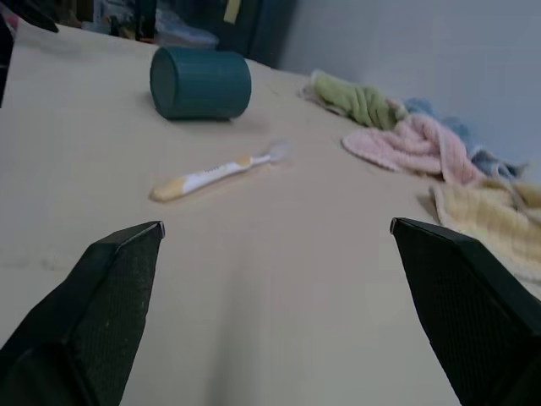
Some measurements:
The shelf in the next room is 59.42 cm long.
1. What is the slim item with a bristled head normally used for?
Cleaning teeth.
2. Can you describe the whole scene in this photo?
A pale tabletop is seen from between two dark gripper fingers. A dark teal cup lies on its side near a white and yellow toothbrush, and several cloths in green, pink, blue and yellow are heaped along the right. A plain bluish-grey wall stands behind the table, with some blurry clutter at the top left.
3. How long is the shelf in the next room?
The shelf in the next room is 59.42 cm long.
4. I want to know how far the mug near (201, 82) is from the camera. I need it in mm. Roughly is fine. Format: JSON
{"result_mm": 363}
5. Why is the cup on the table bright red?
It isn't red; it's dark teal.
